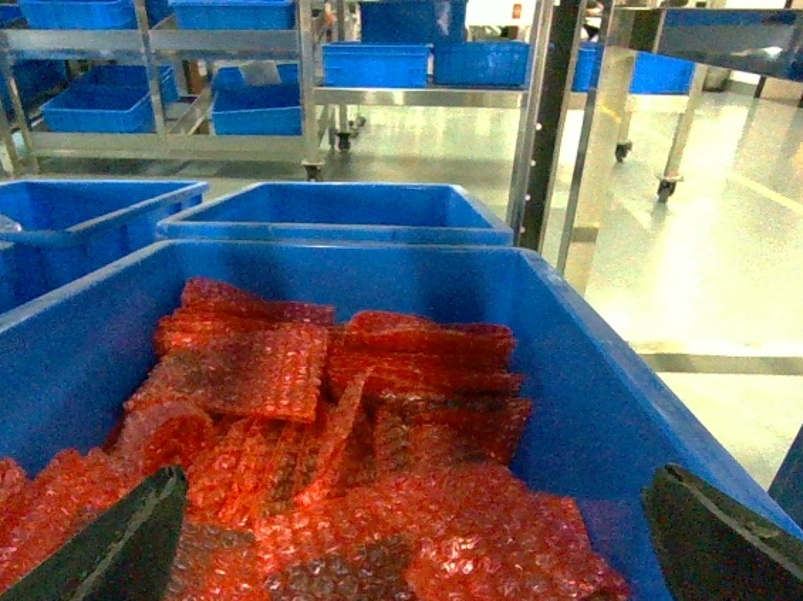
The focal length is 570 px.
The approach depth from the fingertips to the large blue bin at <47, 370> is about 217 millimeters.
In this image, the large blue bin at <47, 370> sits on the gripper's left.
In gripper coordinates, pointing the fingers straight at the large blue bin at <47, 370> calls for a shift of 203 millimeters left and 113 millimeters down.
